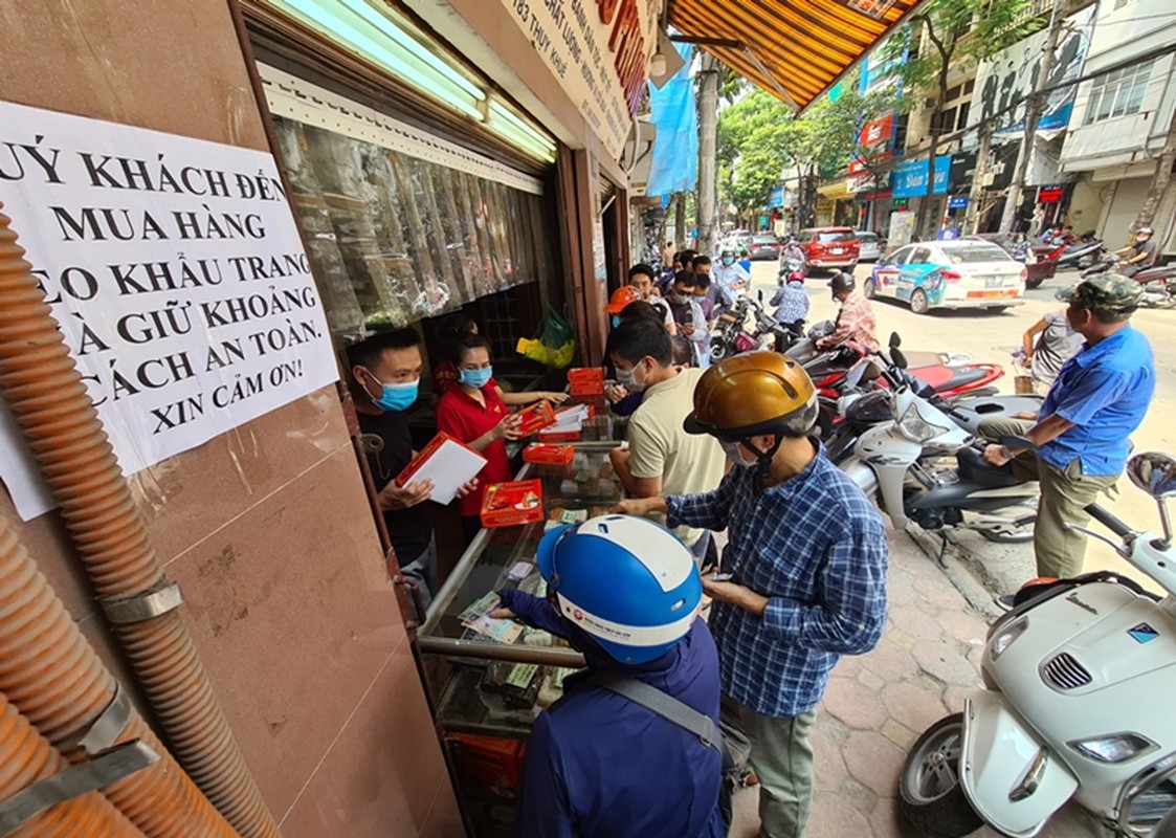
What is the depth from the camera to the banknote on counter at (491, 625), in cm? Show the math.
Edges: (476, 600), (512, 643)
True size across the line of sight ≈ 22.5 cm
Apparent size = √((512 - 476)² + (643 - 600)²) = 56 px
Focal length ≈ 480 px
Depth = focal length × true size / apparent size = 480 × 22.5 / 56 = 192.9 cm
